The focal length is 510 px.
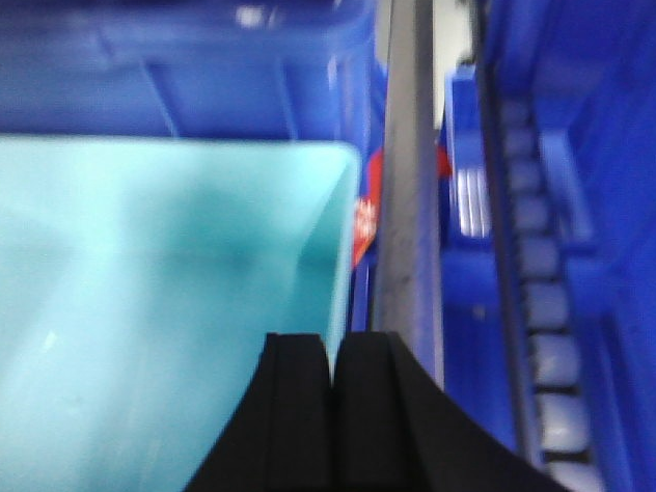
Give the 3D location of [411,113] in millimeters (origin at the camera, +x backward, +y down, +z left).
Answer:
(-391, -102, -64)

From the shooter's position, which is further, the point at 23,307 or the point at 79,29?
the point at 23,307

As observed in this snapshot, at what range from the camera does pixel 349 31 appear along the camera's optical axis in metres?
0.218

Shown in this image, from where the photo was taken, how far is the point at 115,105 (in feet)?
0.855

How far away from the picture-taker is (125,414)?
292mm

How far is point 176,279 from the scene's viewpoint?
0.334 metres

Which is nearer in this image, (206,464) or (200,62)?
(206,464)

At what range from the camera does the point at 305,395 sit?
0.294 ft

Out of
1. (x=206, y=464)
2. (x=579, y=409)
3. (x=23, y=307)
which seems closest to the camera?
(x=206, y=464)

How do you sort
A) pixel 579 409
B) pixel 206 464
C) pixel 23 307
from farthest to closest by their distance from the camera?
pixel 23 307 → pixel 579 409 → pixel 206 464

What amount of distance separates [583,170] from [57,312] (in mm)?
362

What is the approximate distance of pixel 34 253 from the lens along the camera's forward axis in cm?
35.3

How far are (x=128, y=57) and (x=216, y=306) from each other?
15.4cm

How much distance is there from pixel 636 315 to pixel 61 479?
1.091 feet

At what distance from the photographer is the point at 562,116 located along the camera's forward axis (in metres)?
0.400

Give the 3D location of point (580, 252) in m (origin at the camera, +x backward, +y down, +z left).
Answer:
(-0.339, 0.004, -0.165)

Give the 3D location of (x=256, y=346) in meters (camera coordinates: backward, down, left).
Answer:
(-0.309, 0.060, 0.042)

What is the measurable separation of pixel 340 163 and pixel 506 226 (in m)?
0.164

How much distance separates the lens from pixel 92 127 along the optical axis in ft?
0.899

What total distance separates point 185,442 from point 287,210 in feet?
0.459

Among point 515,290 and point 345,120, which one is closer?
point 345,120

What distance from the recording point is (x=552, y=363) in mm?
301
